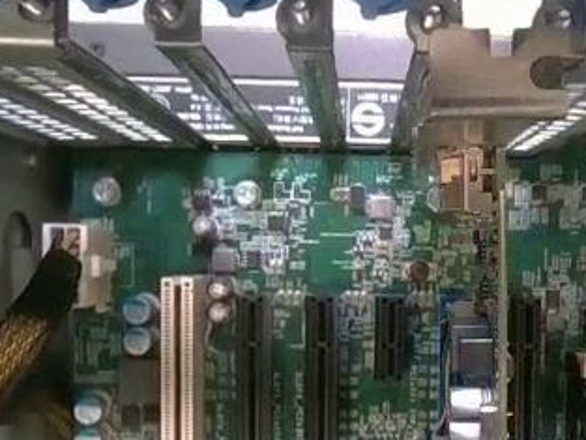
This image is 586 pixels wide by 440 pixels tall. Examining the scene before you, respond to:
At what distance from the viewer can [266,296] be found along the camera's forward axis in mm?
224

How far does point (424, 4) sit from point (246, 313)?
125 mm

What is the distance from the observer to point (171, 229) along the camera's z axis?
0.759 ft

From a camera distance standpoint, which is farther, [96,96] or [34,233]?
[34,233]

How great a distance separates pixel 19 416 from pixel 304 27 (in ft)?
0.48

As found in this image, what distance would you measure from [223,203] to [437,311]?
0.07 metres

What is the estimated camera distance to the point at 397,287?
223 millimetres

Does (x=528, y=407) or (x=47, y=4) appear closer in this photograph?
(x=47, y=4)

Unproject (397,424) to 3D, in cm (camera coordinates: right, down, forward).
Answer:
(3.2, 6.3, 22.1)

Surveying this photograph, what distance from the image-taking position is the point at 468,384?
5.50 inches

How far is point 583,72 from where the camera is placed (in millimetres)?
123

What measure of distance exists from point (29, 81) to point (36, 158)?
8.3cm

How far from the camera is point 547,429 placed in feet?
0.71

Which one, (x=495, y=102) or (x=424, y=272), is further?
(x=424, y=272)

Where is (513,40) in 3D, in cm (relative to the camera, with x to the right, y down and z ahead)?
(3.6, -2.9, 11.9)

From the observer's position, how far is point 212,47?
0.13 metres

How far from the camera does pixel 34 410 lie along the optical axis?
0.22 m
